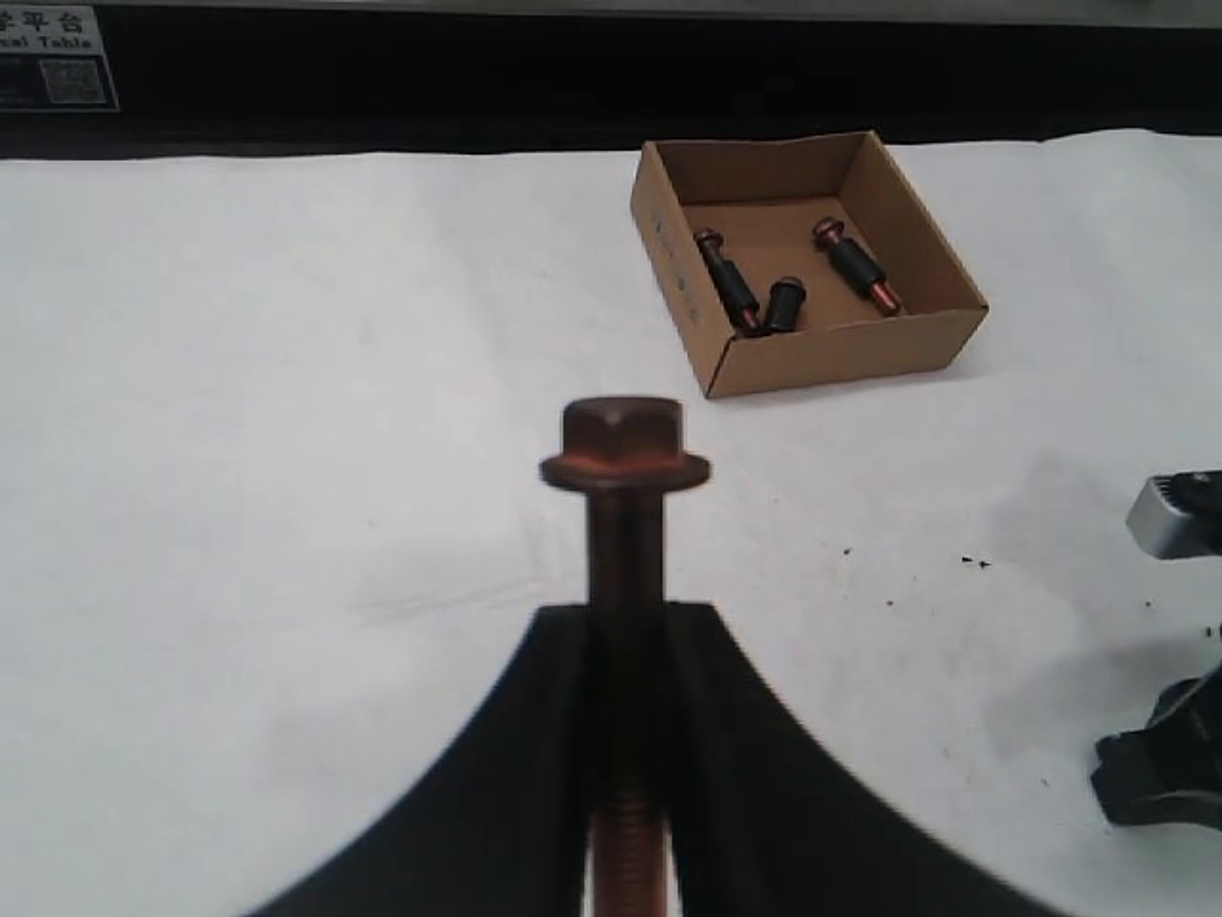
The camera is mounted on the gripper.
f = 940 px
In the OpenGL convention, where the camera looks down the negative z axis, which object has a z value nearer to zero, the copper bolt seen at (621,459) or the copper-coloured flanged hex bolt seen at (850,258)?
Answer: the copper bolt
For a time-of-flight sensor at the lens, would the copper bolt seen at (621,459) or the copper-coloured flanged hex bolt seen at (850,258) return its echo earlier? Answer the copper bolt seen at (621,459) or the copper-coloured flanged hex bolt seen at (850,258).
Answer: the copper bolt
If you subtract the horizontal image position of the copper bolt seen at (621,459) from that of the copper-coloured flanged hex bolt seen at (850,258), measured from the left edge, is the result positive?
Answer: yes
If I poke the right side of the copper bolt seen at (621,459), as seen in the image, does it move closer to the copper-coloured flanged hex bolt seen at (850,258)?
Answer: no
